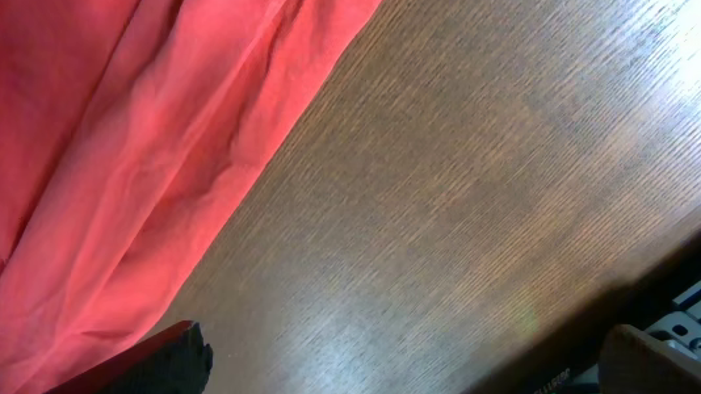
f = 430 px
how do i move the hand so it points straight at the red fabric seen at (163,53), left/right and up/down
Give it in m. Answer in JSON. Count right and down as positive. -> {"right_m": -0.10, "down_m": -0.05}
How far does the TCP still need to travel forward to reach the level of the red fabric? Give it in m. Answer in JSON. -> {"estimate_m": 0.12}
